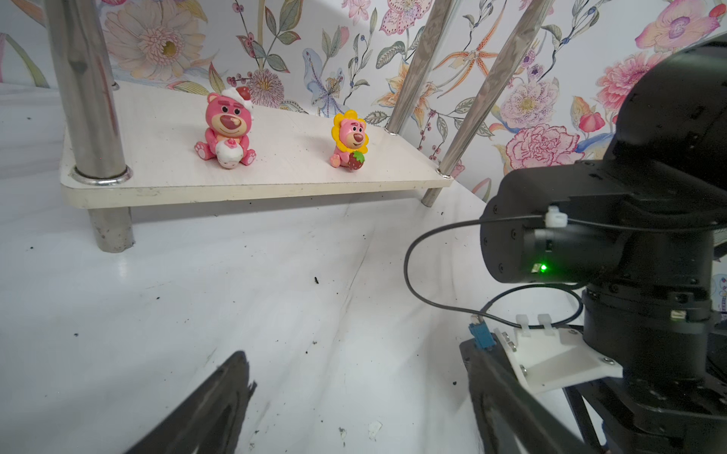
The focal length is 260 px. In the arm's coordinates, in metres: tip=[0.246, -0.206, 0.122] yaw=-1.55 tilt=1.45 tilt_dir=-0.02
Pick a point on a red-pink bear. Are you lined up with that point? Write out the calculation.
Red-pink bear: pixel (226, 129)
Where the gripper would land, going straight down: below the picture
Error right in the picture ≈ -0.118 m
Error up in the picture ≈ 0.177 m
Picture right, in the arm's axes = (cos(yaw), sin(yaw)) = (cos(-1.55), sin(-1.55)) = (0.021, -1.000)
Picture up, in the arm's axes = (-sin(yaw), cos(yaw)) = (1.000, 0.021)
Move = error right × picture right + error up × picture up = -0.118 × (0.021, -1.000) + 0.177 × (1.000, 0.021) = (0.175, 0.122) m
Goal = tip + move = (0.246, -0.206) + (0.175, 0.122) = (0.421, -0.084) m
Length of the move = √(0.175² + 0.122²) = 0.213 m
Lined up (within 0.02 m)? 0.213 ≥ 0.02, so no
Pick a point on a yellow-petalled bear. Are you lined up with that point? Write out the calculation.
Yellow-petalled bear: pixel (350, 139)
Where the gripper would land, going straight down: below the picture
Error right in the picture ≈ -0.007 m
Error up in the picture ≈ 0.262 m
Picture right, in the arm's axes = (cos(yaw), sin(yaw)) = (cos(-1.55), sin(-1.55)) = (0.021, -1.000)
Picture up, in the arm's axes = (-sin(yaw), cos(yaw)) = (1.000, 0.021)
Move = error right × picture right + error up × picture up = -0.007 × (0.021, -1.000) + 0.262 × (1.000, 0.021) = (0.262, 0.013) m
Goal = tip + move = (0.246, -0.206) + (0.262, 0.013) = (0.508, -0.193) m
Length of the move = √(0.262² + 0.013²) = 0.262 m
Lined up (within 0.02 m)? 0.262 ≥ 0.02, so no
